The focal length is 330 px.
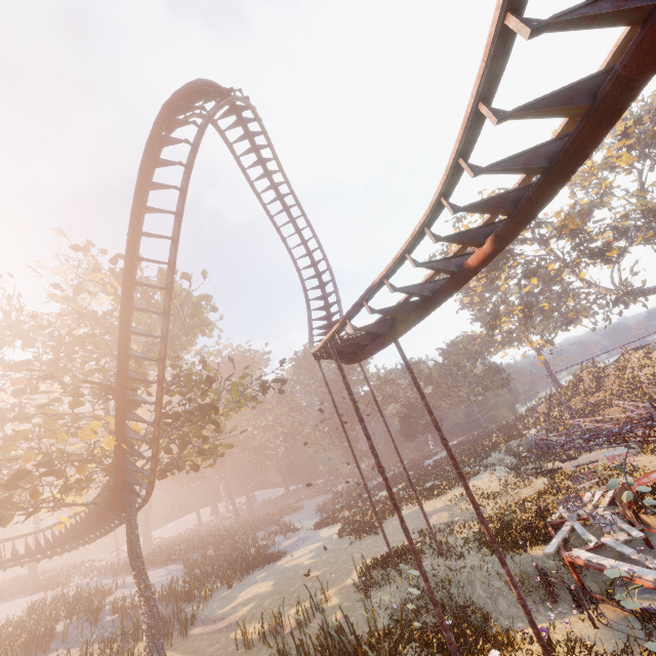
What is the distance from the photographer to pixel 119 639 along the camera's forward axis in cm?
1562

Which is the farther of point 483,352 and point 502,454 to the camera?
point 483,352

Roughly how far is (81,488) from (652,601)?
20139 mm

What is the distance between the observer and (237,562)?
1153 inches

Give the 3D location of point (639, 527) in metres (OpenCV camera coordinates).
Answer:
(10.17, 6.51, 10.72)

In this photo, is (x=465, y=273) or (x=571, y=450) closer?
(x=465, y=273)

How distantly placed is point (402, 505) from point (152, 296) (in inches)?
961

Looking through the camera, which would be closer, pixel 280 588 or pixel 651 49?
pixel 651 49

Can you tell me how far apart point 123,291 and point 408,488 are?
104 feet

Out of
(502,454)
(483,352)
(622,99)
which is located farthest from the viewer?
(483,352)

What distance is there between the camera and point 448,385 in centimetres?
7294

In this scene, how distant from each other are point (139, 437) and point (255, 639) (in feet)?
32.9

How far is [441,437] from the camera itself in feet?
31.3

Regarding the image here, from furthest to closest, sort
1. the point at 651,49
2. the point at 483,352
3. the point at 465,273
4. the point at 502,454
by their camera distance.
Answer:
the point at 483,352, the point at 502,454, the point at 465,273, the point at 651,49

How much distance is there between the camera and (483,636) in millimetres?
9773

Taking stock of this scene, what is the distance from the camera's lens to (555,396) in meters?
44.3

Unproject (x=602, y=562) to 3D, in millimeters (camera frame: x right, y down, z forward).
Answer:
(8052, 6878, 9633)

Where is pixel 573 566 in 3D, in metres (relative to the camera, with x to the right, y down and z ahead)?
(7.95, 7.72, 10.62)

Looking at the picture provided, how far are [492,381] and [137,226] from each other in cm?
6711

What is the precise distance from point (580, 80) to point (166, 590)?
32011mm

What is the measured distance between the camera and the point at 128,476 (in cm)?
1462

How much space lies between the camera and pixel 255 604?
17969mm

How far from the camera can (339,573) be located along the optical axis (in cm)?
1773
